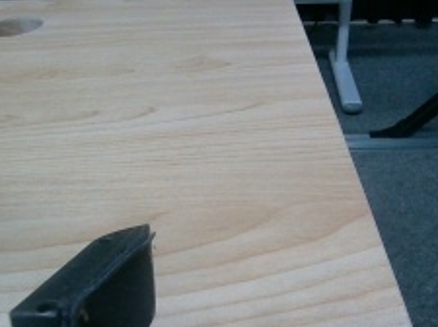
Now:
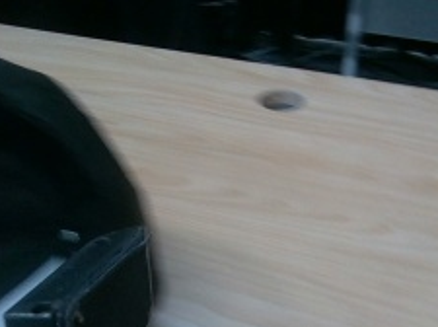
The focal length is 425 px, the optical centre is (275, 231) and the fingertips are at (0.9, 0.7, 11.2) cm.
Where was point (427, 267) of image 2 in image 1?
[204, 132]
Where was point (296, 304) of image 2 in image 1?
[37, 212]
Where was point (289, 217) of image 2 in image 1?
[21, 127]
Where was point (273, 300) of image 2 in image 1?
[1, 218]
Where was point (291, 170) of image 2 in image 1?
[24, 84]
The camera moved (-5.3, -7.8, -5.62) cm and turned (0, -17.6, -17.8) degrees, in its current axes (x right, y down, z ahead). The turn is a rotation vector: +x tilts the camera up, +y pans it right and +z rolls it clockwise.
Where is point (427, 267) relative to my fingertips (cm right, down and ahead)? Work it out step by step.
Match in image 1: (204, 132)
Lens distortion: small
Corrected for the turn = (204, 132) rotated by (0, 17.6, 17.8) degrees = (368, 135)
Parallax in y = 135 - 267 = -132 px
Pixels from centre = 135 - 231 = -96 px
Depth = (focal length × move down - pixels from centre × move ahead) / parallax = (425 × (-7.8) - (-96) × (-5.62)) / (-132) = (-3315 - 539.52) / (-132) = -3854.52 / (-132) = 29.2 cm
Right of the camera = (x - centre x) × depth / focal length = (427 - 275) × 29.2 / 425 = 10.4 cm
Down from the camera = (y - centre y) × depth / focal length = (267 - 231) × 29.2 / 425 = 2.5 cm
From the fingertips = (right, down, depth) - fingertips = (10.4, 2.5, 29.2) - (0.9, 0.7, 11.2) = (9.5, 1.8, 18.0) cm
Between the fingers? no
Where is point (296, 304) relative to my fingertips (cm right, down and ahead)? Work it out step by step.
Match in image 1: (37, 212)
Lens distortion: small
Corrected for the turn = (37, 212) rotated by (0, 17.6, 17.8) degrees = (200, 169)
Parallax in y = 169 - 304 = -135 px
Pixels from centre = 169 - 231 = -62 px
Depth = (focal length × move down - pixels from centre × move ahead) / parallax = (425 × (-7.8) - (-62) × (-5.62)) / (-135) = (-3315 - 348.44) / (-135) = -3663.44 / (-135) = 27.1 cm
Right of the camera = (x - centre x) × depth / focal length = (296 - 275) × 27.1 / 425 = 1.3 cm
Down from the camera = (y - centre y) × depth / focal length = (304 - 231) × 27.1 / 425 = 4.7 cm
From the fingertips = (right, down, depth) - fingertips = (1.3, 4.7, 27.1) - (0.9, 0.7, 11.2) = (0.4, 4.0, 15.9) cm
Between the fingers? no
